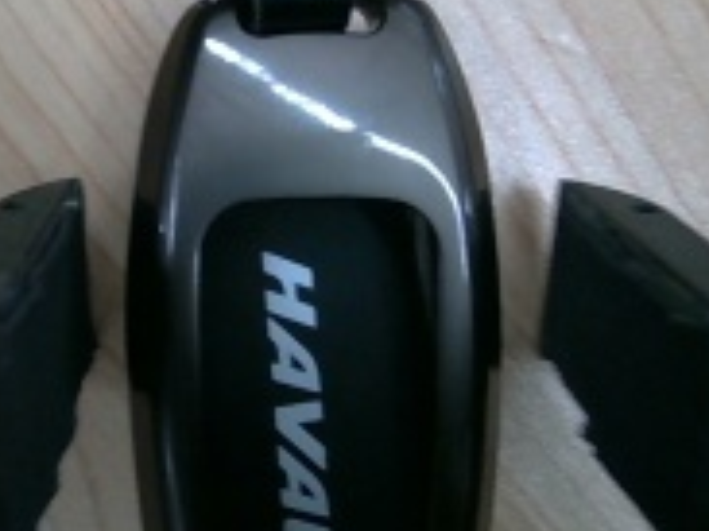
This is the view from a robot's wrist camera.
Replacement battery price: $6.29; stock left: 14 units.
[request] camera to the glossy dark key fob near <308, 350> distance pls
Measure in metres.
[reply] 0.098 m
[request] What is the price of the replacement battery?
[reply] $6.29
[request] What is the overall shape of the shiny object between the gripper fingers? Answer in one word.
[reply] Oval
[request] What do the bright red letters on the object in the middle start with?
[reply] The letters are white, starting with H
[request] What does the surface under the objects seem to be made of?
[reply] Light-coloured wood
